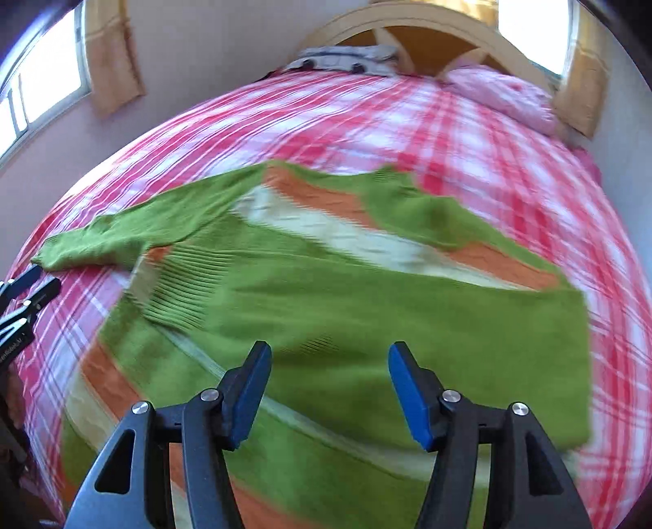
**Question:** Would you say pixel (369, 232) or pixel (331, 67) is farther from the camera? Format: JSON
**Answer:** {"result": "pixel (331, 67)"}

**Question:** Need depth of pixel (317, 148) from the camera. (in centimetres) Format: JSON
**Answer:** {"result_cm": 32.2}

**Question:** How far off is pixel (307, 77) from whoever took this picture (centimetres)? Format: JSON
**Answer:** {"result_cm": 81.6}

